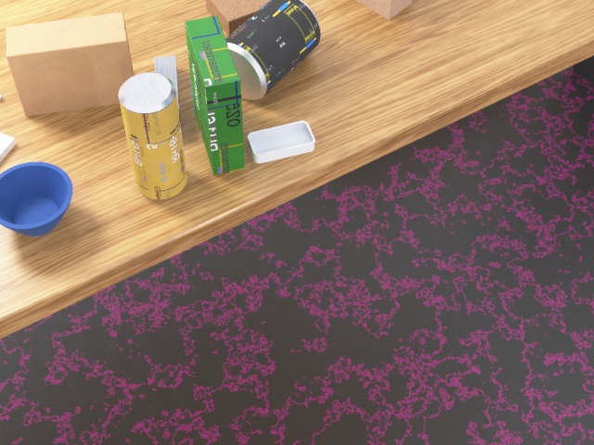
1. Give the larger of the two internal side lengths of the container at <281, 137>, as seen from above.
0.064m
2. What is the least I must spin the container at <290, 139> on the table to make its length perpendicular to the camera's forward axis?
18 degrees
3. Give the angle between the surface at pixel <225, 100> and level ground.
90 degrees
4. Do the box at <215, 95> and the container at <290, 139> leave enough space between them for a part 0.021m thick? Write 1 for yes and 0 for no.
0
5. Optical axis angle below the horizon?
53 degrees
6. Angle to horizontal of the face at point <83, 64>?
90 degrees
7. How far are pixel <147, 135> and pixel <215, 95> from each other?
0.075m
